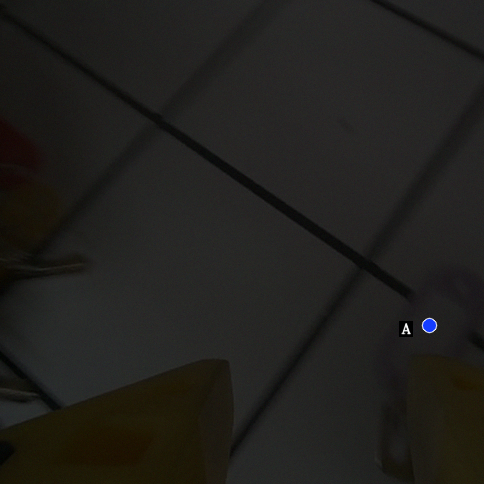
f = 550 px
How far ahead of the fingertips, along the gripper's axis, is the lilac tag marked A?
Roughly 7.5 centimeters.
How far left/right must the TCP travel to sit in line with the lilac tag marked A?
Probably 3.8 centimeters right.
